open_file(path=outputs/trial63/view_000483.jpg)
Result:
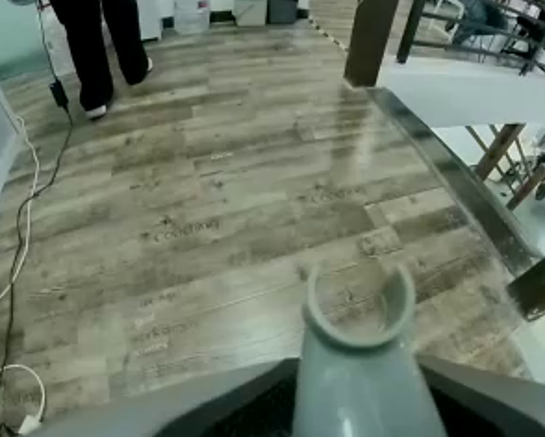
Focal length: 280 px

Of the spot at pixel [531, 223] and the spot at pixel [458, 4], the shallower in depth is the spot at pixel [458, 4].
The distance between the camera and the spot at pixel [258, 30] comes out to 2.16 m.
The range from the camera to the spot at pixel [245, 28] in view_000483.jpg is 2.19 m.
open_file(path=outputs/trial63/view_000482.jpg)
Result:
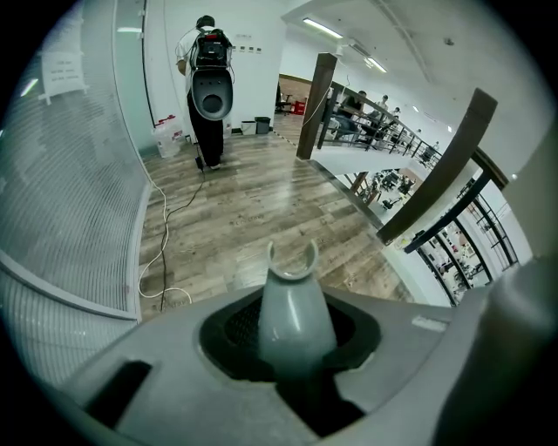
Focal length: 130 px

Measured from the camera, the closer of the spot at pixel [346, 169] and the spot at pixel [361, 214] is the spot at pixel [361, 214].
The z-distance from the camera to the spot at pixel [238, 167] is 1.48 m.
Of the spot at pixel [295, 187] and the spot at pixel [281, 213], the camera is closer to the spot at pixel [281, 213].
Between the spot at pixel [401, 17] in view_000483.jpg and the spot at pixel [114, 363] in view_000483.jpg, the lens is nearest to the spot at pixel [114, 363] in view_000483.jpg.
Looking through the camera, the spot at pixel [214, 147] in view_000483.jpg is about 1.23 m away.
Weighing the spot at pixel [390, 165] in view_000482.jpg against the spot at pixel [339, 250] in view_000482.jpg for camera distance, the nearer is the spot at pixel [339, 250] in view_000482.jpg.
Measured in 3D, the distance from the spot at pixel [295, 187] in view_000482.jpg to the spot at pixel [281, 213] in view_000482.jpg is 0.41 m.
